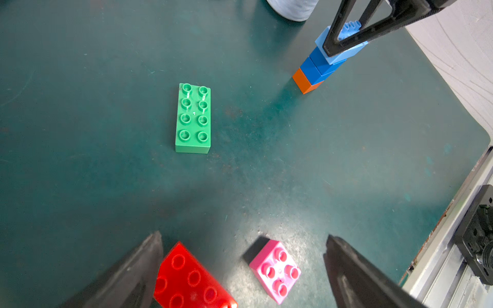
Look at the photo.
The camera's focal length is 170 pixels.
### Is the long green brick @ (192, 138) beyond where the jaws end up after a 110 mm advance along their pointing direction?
No

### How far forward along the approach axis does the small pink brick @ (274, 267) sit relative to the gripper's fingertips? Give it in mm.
Around 23 mm

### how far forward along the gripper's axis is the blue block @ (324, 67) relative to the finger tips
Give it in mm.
Around 173 mm

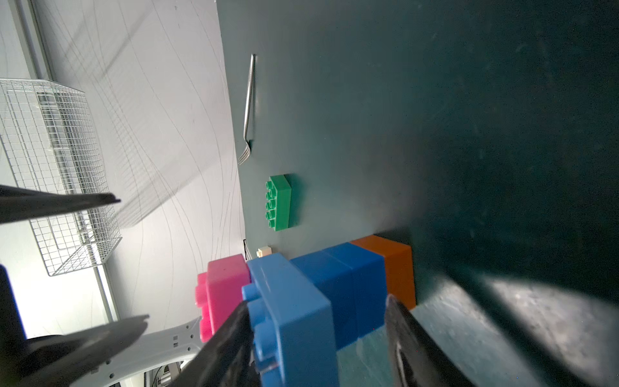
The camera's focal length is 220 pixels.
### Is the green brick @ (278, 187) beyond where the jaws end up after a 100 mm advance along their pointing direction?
Yes

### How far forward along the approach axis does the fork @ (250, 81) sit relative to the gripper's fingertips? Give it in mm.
Around 352 mm

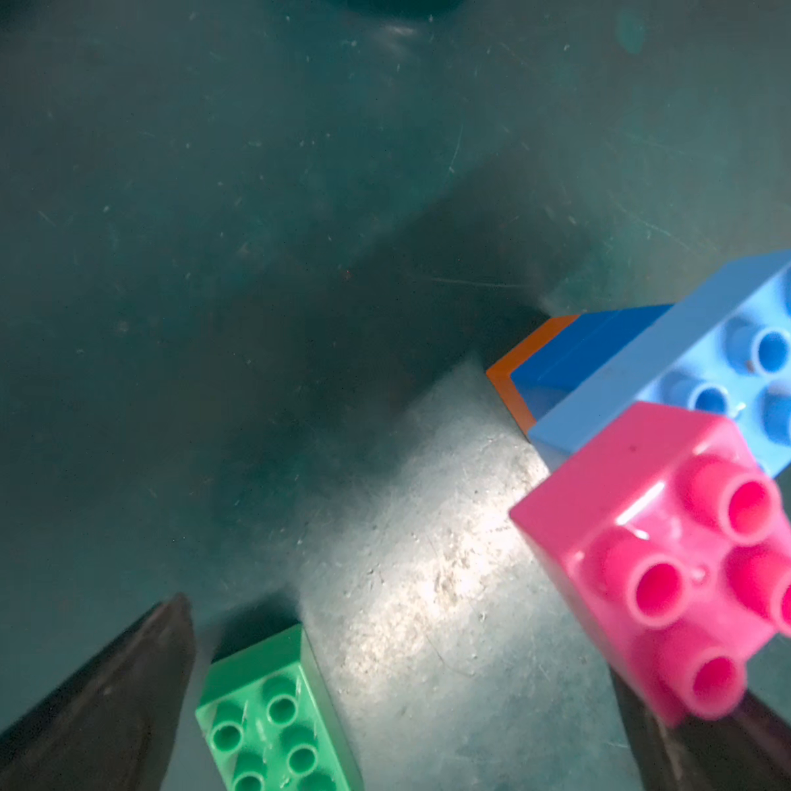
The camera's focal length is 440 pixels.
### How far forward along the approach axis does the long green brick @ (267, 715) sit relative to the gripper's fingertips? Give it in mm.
Around 9 mm

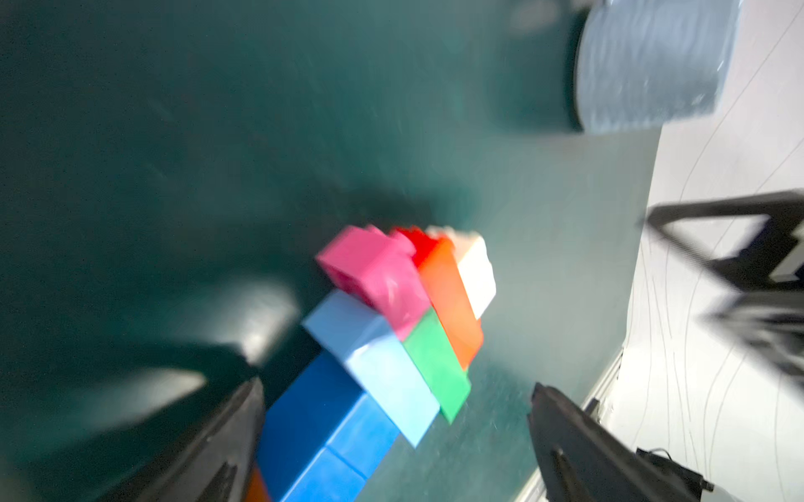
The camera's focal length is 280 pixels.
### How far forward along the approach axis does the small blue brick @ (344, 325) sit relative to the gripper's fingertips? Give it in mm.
Around 13 mm

